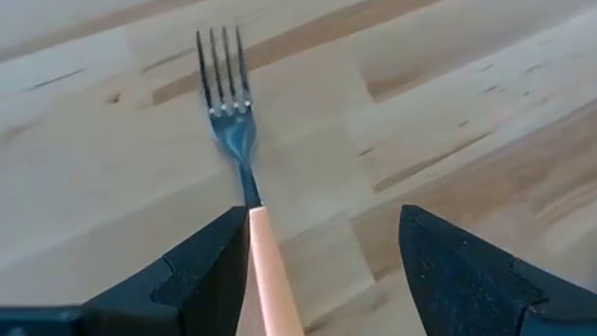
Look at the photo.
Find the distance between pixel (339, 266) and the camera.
About 22.2 cm.
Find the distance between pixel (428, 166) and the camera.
About 24.4 cm.
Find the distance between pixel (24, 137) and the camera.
About 18.4 cm.
